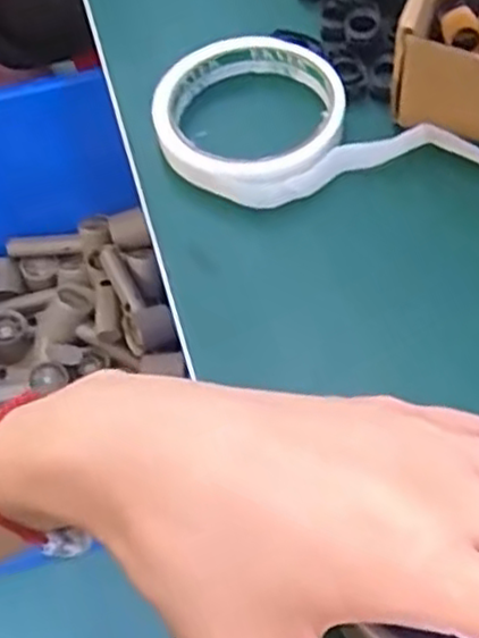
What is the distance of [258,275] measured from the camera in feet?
1.186

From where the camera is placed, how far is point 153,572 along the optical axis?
0.640 ft

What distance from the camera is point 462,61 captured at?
0.328m

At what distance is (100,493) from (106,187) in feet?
2.907

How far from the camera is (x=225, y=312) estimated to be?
14.47 inches

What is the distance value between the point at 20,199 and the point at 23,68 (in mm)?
199

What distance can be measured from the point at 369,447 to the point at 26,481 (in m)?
0.091

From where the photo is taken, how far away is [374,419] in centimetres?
21.6

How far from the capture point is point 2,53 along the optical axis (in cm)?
107.6

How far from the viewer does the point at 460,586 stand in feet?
0.604

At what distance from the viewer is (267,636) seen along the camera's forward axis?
192 mm

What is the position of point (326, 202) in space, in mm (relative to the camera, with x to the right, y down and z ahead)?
(41, -54, 359)

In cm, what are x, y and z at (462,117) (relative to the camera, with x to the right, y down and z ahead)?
(10.5, -9.4, 35.5)

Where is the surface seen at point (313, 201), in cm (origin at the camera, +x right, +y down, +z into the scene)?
(3.6, -5.5, 35.9)

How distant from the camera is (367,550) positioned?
0.183 metres

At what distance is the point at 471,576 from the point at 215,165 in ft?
0.735
